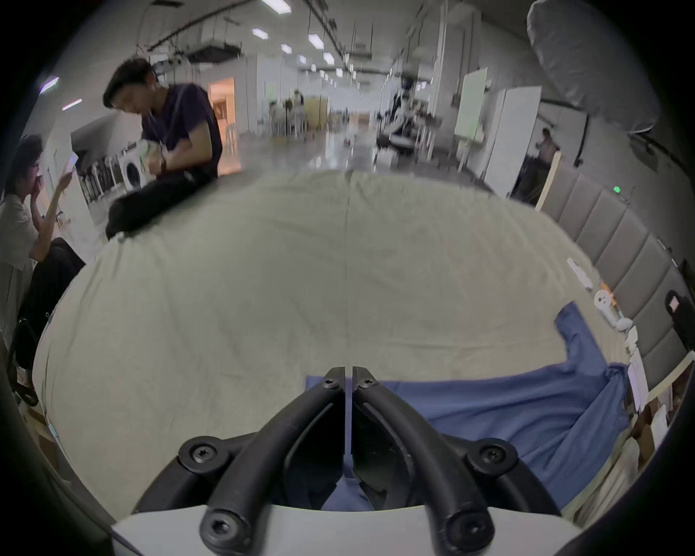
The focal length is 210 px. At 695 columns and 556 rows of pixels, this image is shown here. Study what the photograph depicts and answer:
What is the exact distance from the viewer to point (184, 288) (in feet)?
0.95

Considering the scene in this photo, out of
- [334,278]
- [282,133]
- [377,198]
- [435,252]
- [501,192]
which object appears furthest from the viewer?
[282,133]

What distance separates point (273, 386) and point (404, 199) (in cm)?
60.9

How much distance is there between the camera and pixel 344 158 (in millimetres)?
2948

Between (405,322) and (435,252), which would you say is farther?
(435,252)

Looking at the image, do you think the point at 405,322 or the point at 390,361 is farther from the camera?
the point at 405,322

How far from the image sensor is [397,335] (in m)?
0.27

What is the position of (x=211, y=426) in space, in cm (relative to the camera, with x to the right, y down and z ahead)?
(-15.2, 16.4, 15.7)

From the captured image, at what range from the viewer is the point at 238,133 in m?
4.56

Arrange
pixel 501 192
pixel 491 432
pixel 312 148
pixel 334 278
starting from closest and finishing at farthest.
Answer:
pixel 491 432 → pixel 334 278 → pixel 501 192 → pixel 312 148

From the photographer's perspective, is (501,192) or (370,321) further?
(501,192)

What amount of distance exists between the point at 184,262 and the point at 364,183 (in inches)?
23.84

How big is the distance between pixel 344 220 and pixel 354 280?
19.8cm

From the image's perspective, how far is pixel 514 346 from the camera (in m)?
0.26

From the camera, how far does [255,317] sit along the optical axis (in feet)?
0.88

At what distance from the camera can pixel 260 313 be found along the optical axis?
0.27 meters

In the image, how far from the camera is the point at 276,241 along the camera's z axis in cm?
39.8

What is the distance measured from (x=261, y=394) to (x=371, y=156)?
3.75 meters

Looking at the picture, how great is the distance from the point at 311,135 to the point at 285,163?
286.5cm

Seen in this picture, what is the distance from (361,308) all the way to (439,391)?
0.16 meters

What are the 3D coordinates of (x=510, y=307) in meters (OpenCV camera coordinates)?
(0.316, 0.056, 0.319)

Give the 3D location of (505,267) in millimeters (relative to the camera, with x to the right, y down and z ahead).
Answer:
(384, -28, 409)

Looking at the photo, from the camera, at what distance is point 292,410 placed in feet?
0.22
